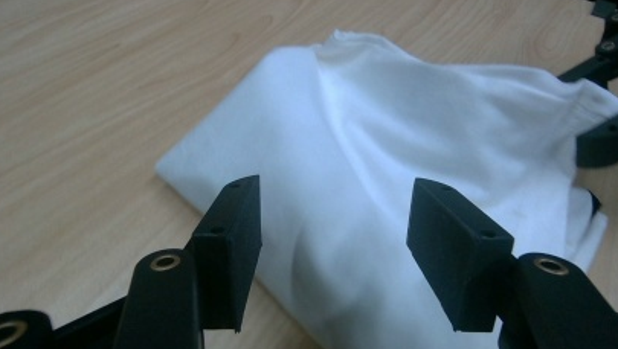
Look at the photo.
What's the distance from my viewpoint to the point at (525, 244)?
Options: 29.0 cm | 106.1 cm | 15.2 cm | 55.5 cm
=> 15.2 cm
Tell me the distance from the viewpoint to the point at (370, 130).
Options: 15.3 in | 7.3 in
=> 7.3 in
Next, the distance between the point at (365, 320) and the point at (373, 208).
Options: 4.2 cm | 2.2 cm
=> 4.2 cm
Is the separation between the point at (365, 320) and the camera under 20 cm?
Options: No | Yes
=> Yes
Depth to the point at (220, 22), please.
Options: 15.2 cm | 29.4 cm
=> 29.4 cm
